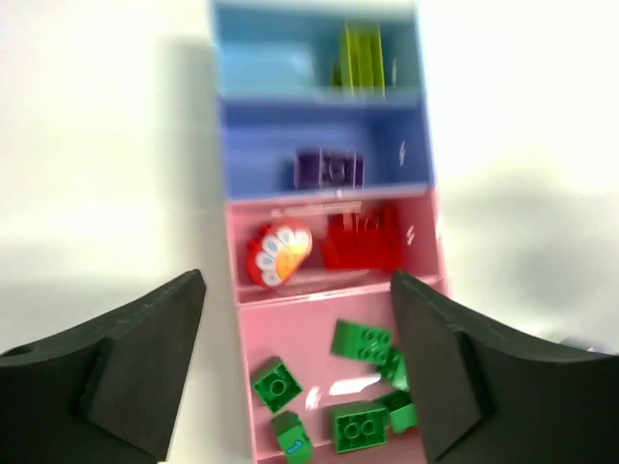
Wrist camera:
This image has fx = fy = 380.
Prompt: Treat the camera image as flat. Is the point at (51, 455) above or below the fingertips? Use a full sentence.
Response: In the camera image, the point at (51, 455) is below the fingertips.

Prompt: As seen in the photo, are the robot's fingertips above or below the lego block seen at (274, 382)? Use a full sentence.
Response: In the photo, the robot's fingertips are above the lego block seen at (274, 382).

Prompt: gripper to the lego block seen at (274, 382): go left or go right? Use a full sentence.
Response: With respect to the fingers, the lego block seen at (274, 382) is located on the left.

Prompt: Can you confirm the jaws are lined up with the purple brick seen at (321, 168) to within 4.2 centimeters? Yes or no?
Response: No

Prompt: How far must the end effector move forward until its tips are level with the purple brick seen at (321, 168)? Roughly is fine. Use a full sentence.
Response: Counting only the direction the gripper points, the purple brick seen at (321, 168) is ahead of the jaw tips by 16 centimeters.

